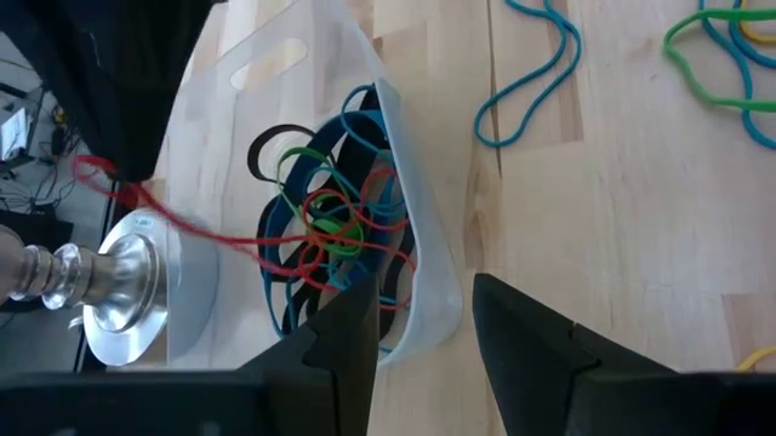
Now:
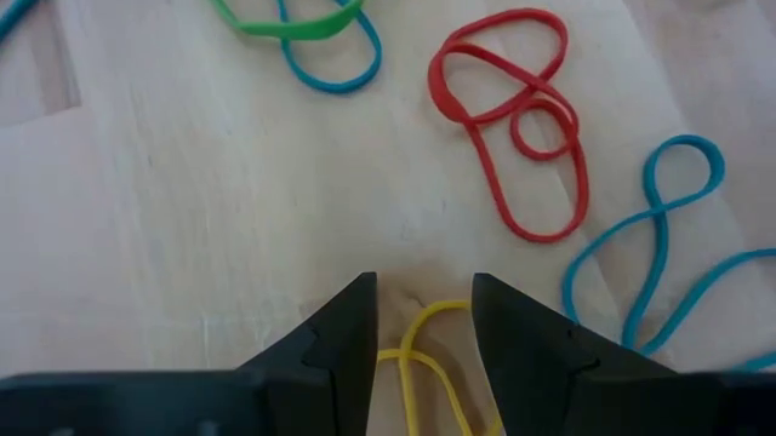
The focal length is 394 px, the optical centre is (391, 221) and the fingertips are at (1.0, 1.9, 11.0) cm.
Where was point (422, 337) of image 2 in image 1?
out of view
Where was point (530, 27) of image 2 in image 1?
out of view
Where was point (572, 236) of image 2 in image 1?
out of view
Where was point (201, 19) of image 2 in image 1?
[675, 92]
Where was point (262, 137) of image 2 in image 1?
[711, 175]
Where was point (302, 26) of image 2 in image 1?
[765, 103]
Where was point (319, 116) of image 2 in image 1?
[762, 164]
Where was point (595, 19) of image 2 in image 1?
out of view
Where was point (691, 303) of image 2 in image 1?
out of view
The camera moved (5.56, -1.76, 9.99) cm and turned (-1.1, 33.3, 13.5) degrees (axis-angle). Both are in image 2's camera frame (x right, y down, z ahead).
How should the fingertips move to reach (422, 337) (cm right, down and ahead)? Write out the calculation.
Match in image 1: out of view, so can't triangulate
Depth ≈ 11.0 cm
Right of the camera = (x - centre x) * depth / focal length = (422 - 391) * 11.0 / 394 = 0.9 cm
Down from the camera = (y - centre y) * depth / focal length = (337 - 221) * 11.0 / 394 = 3.2 cm
Offset = (right, down, depth) - fingertips = (0.9, 3.2, 11.0) - (1.0, 1.9, 11.0) = (-0.1, 1.3, 0.0) cm
Between the fingers? maybe
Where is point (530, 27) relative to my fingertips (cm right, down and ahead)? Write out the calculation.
Match in image 1: out of view, so can't triangulate
Depth ≈ 12.8 cm
Right of the camera = (x - centre x) * depth / focal length = (530 - 391) * 12.8 / 394 = 4.5 cm
Down from the camera = (y - centre y) * depth / focal length = (27 - 221) * 12.8 / 394 = -6.3 cm
Offset = (right, down, depth) - fingertips = (4.5, -6.3, 12.8) - (1.0, 1.9, 11.0) = (3.5, -8.2, 1.8) cm
Between the fingers? no
